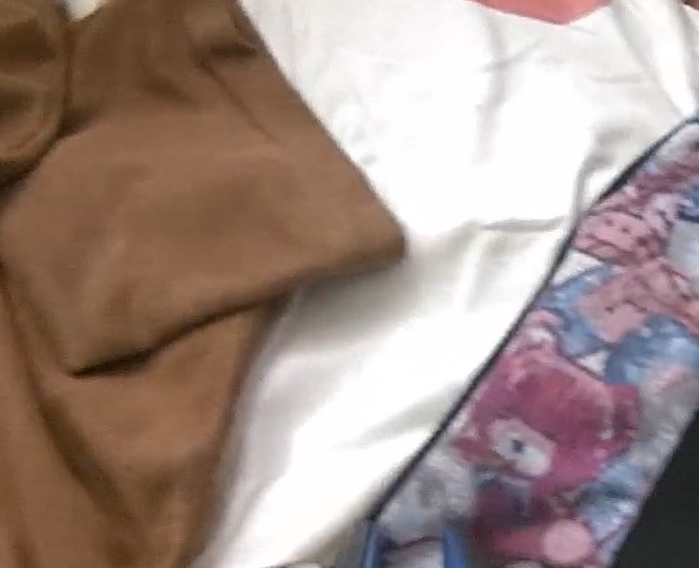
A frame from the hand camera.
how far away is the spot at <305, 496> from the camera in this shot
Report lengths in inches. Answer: 6.5 inches
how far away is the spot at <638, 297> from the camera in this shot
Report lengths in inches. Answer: 6.6 inches
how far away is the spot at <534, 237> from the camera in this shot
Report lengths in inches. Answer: 8.0 inches
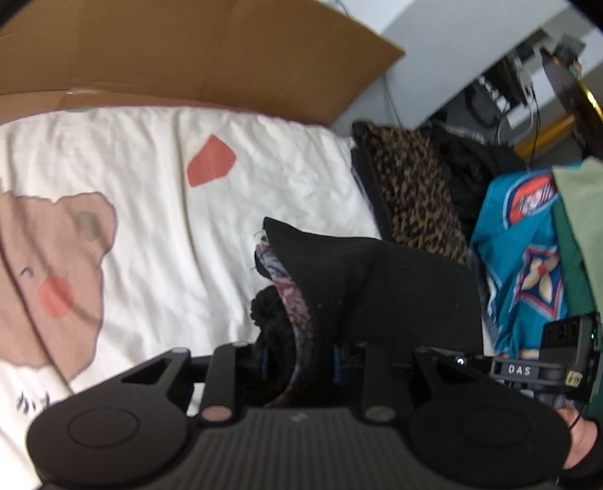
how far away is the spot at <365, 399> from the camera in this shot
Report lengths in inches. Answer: 2.6 inches
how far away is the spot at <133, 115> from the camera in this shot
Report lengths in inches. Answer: 10.5 inches
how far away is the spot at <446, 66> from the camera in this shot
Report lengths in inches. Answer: 13.8 inches
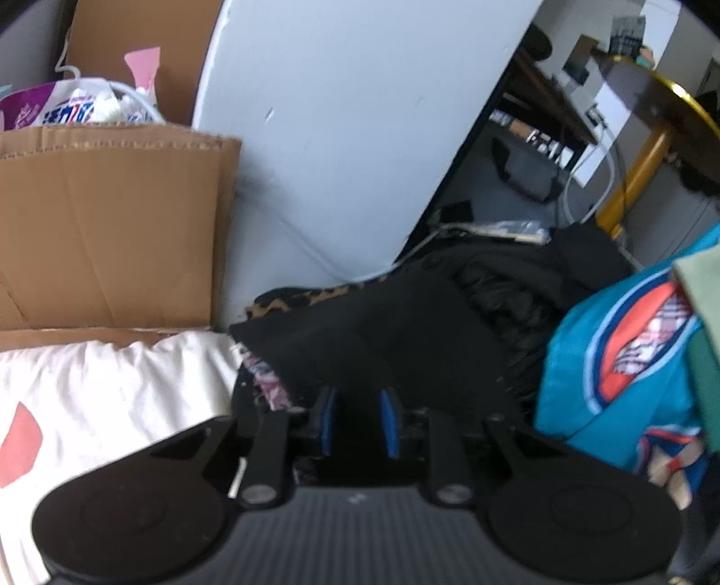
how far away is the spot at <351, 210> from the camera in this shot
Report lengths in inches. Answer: 12.0 inches
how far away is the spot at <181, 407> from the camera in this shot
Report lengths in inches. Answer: 9.6 inches
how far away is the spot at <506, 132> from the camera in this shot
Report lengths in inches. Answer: 19.0 inches
